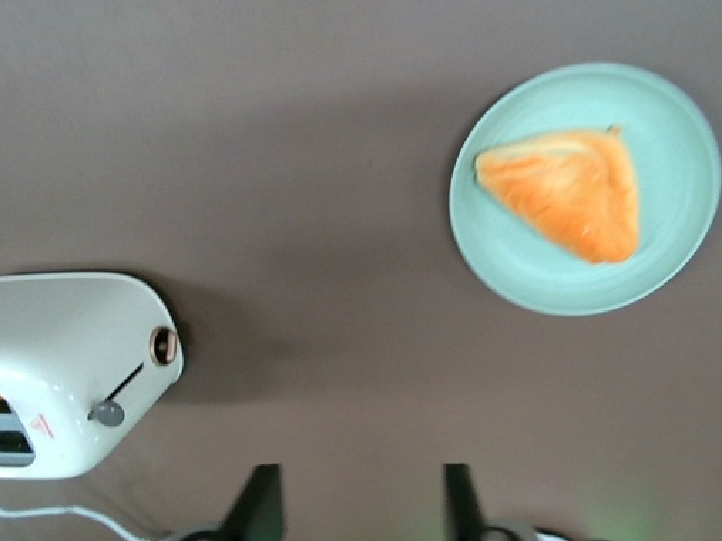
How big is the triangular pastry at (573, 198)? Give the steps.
Actual span ≈ 10.0 cm
Edge pixels: (505, 207), (637, 191)
Span in the image = √((637 − 505)² + (207 − 191)²) = 133 px
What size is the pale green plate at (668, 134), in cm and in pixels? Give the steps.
Actual span ≈ 20.4 cm
Edge pixels: (450, 189), (719, 189)
Span in the image = 719 − 450 = 269 px
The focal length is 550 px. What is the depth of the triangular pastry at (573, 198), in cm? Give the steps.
Depth = focal length × actual span / span in the image = 550 × 10.0 / 133 = 41.4 cm
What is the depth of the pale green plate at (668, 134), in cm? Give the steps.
Depth = focal length × actual span / span in the image = 550 × 20.4 / 269 = 41.7 cm
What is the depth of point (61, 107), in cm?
47.8
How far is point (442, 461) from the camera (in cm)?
59.7
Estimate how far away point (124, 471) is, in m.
0.68
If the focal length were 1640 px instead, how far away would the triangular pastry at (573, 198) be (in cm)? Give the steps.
Depth = focal length × actual span / span in the image = 1640 × 10.0 / 133 = 123.3 cm
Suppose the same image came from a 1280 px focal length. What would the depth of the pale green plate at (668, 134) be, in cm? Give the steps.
Depth = focal length × actual span / span in the image = 1280 × 20.4 / 269 = 97.1 cm
